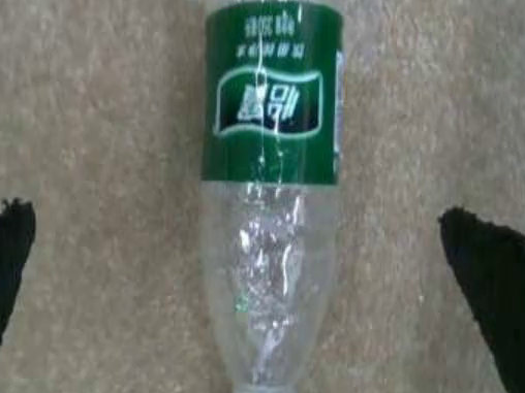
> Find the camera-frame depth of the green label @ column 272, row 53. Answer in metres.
0.197
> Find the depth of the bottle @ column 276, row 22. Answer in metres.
0.197
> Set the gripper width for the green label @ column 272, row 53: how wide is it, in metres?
0.054
